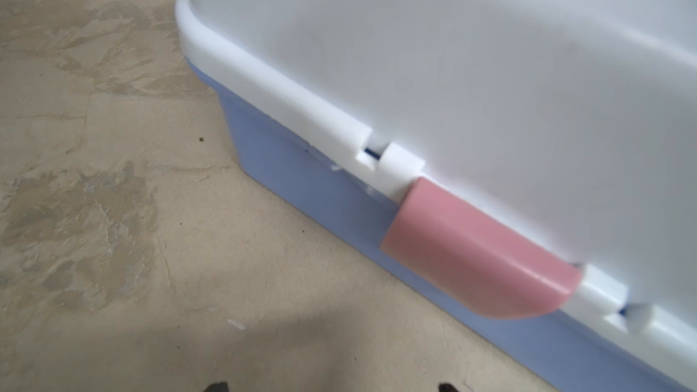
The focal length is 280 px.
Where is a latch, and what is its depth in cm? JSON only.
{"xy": [481, 252], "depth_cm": 7.9}
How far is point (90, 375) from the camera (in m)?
0.13
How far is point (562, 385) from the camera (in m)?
0.14
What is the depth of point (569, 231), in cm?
7.6
